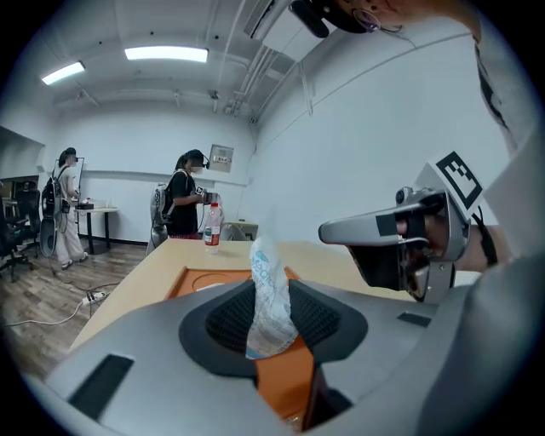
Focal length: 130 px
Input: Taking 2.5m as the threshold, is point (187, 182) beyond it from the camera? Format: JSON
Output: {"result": false}
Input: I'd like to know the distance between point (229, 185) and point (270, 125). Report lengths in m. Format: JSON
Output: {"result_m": 1.42}
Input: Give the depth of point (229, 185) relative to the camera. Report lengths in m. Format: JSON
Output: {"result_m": 2.61}
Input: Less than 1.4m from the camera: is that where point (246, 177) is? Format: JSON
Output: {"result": false}
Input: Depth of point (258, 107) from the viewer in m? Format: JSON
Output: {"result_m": 2.18}
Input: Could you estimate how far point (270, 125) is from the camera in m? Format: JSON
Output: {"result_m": 2.02}
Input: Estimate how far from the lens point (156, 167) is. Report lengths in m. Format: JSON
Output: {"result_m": 1.90}
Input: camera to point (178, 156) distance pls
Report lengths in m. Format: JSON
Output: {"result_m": 2.06}
